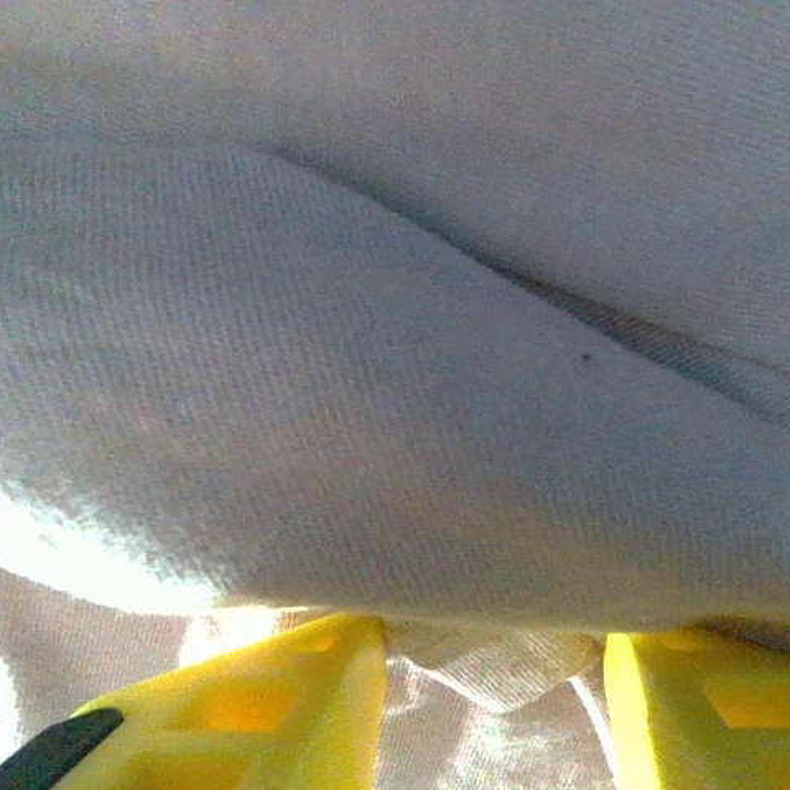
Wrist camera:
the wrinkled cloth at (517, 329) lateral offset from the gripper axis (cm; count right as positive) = 0.2
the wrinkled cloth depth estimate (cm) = 6.7
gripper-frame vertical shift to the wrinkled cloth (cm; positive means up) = 4.9
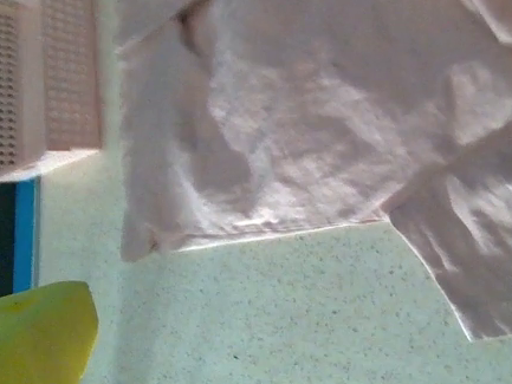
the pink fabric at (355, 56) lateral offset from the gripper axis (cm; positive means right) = 3.3
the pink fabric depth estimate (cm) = 42.7
